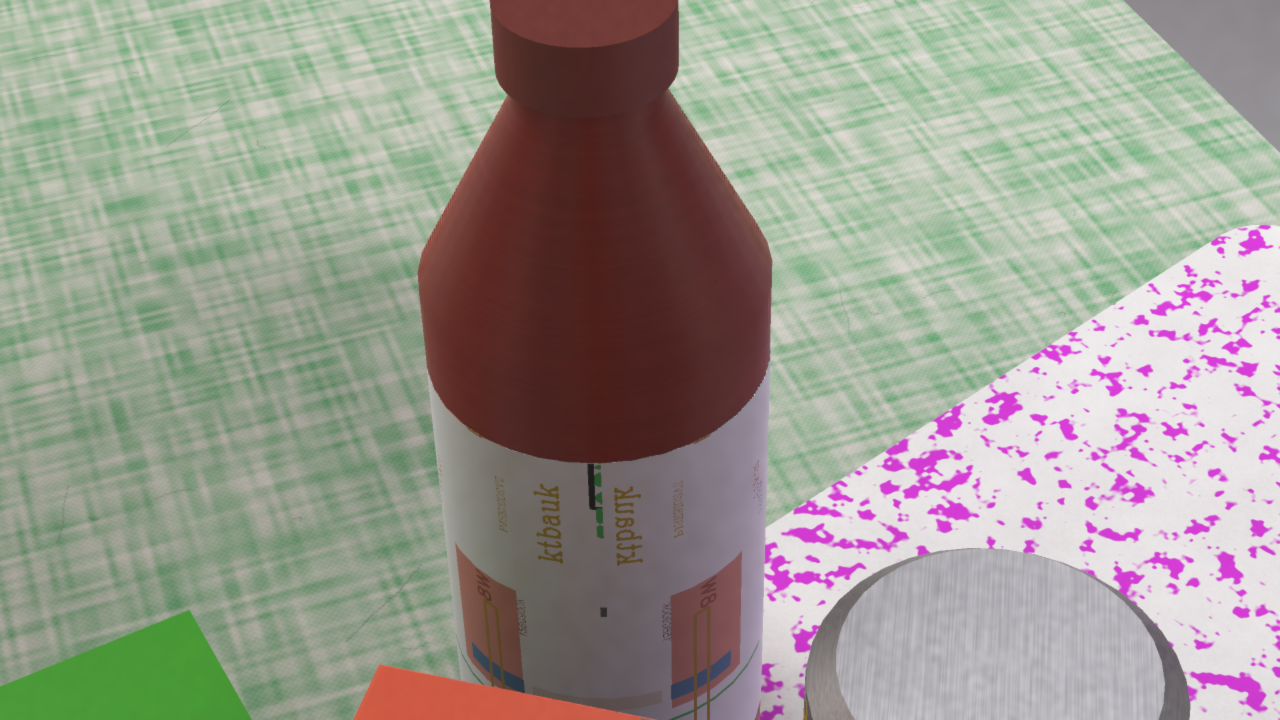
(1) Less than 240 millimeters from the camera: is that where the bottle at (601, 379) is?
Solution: No
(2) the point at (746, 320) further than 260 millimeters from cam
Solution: Yes
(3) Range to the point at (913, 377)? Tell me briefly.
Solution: 549 millimeters.
